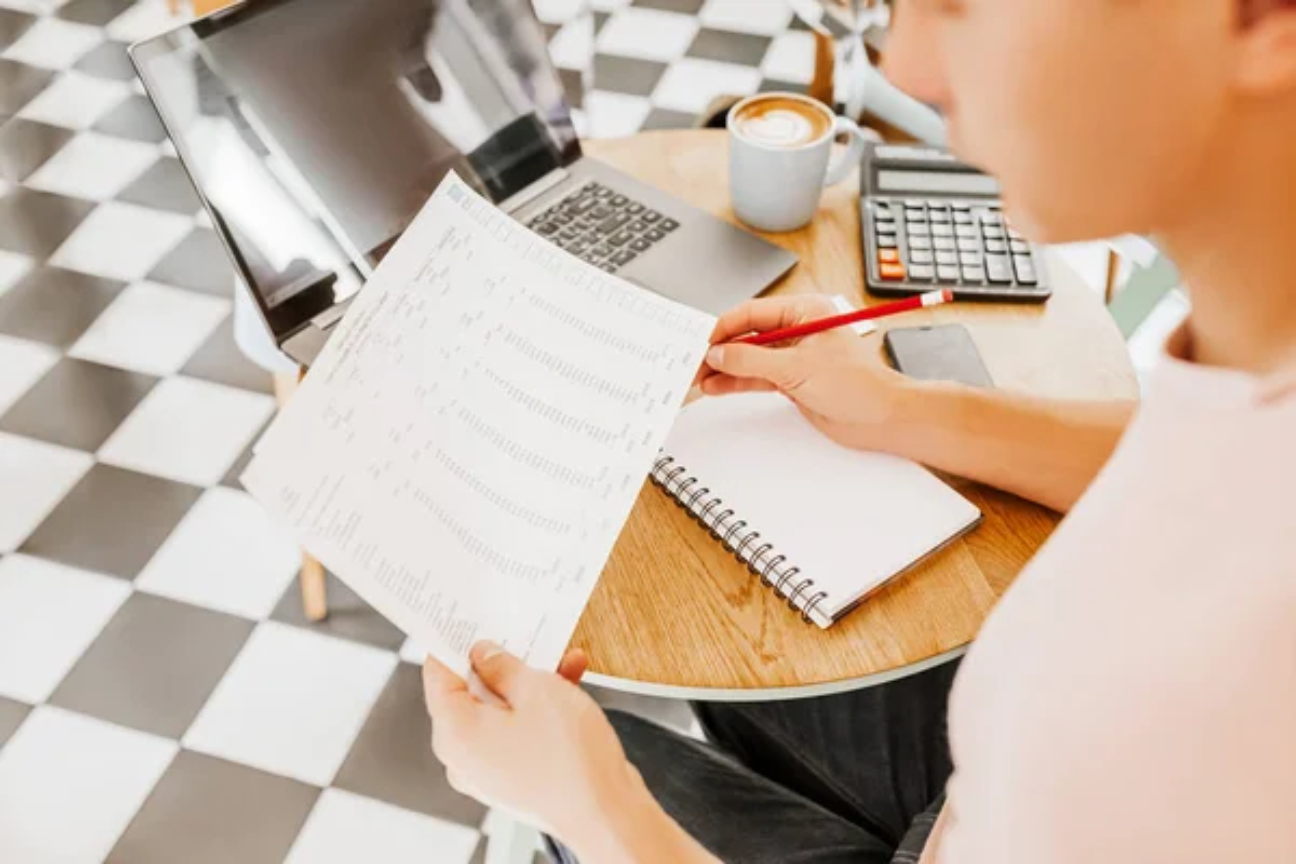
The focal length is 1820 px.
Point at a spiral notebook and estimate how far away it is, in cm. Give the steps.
Position in the image: (804, 502)
Edge pixels: (666, 441), (929, 554)
Size in pixels = √((929 − 666)² + (554 − 441)²) = 286 px
Physical size ≈ 17.5 cm
Distance = focal length × physical size / size in pixels = 1820 × 17.5 / 286 = 111.4 cm
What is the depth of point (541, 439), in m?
1.062
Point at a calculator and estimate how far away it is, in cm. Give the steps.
Position in the image: (940, 230)
Edge pixels: (860, 176), (1046, 299)
Size in pixels = √((1046 − 860)² + (299 − 176)²) = 223 px
Physical size ≈ 15.9 cm
Distance = focal length × physical size / size in pixels = 1820 × 15.9 / 223 = 129.8 cm
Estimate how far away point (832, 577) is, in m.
1.071
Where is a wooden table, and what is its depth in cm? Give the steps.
Position in the image: (910, 618)
Edge pixels: (694, 696), (1053, 260)
Size in pixels = √((1053 − 694)² + (696 − 260)²) = 565 px
Physical size ≈ 33.9 cm
Distance = focal length × physical size / size in pixels = 1820 × 33.9 / 565 = 109.2 cm
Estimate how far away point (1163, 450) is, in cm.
84.0
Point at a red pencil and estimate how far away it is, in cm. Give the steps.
Position in the image: (849, 318)
Edge pixels: (735, 340), (953, 294)
Size in pixels = √((953 − 735)² + (340 − 294)²) = 223 px
Physical size ≈ 14.5 cm
Distance = focal length × physical size / size in pixels = 1820 × 14.5 / 223 = 118.3 cm
